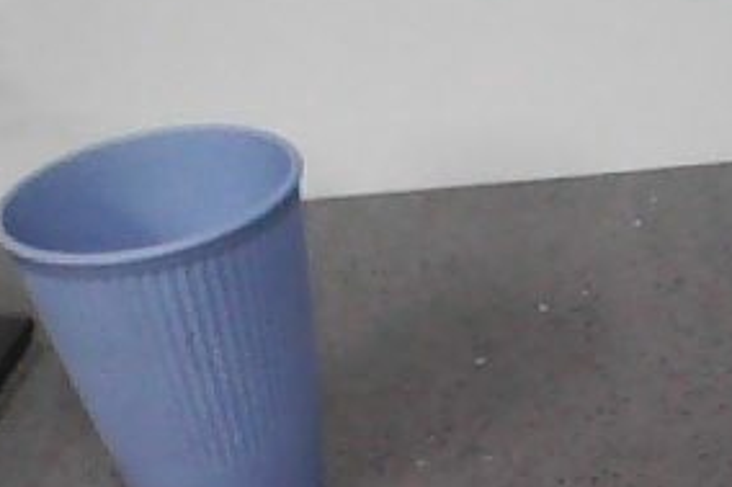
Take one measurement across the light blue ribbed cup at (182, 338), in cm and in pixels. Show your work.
Physical span ≈ 6.9 cm
Edges: (78, 392), (308, 275)
Span in pixels = sqrt((308 - 78)^2 + (392 - 275)^2) = 258 px
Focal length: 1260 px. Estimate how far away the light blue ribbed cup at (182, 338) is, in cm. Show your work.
Depth = focal length * physical span / span in pixels = 1260 * 6.9 / 258 = 33.7 cm
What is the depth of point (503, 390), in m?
0.425
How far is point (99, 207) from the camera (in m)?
0.363
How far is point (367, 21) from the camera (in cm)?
52.7
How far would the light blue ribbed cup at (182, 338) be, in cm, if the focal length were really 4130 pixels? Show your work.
Depth = focal length * physical span / span in pixels = 4130 * 6.9 / 258 = 110.5 cm
